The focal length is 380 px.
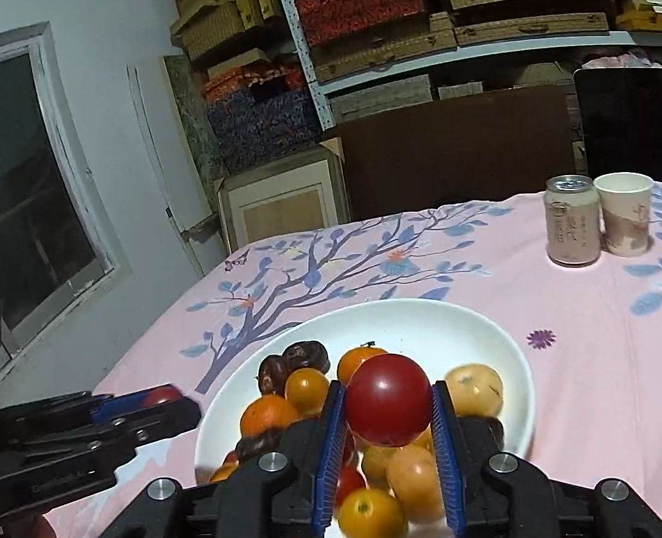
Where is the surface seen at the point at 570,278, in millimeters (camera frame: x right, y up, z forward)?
(250, -6, 336)

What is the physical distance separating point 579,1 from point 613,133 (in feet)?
1.57

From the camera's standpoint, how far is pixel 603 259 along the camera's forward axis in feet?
1.11

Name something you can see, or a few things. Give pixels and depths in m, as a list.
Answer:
- white plate (448,327): 0.308 m

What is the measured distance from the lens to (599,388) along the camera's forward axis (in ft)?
0.69

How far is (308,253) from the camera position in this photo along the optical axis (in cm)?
63.0

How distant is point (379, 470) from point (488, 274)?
0.901 ft

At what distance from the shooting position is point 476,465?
0.07 meters

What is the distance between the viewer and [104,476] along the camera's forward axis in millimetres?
114

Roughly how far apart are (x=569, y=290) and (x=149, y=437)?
375 millimetres

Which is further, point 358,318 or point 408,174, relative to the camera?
point 408,174

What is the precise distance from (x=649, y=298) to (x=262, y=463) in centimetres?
35.7

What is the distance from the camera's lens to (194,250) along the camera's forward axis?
5.363 ft

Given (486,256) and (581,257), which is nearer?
(581,257)

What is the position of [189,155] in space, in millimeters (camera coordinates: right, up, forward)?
(-671, 530, 1607)

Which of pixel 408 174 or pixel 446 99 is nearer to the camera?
pixel 446 99

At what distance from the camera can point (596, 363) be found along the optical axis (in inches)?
9.05

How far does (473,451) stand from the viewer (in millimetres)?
78
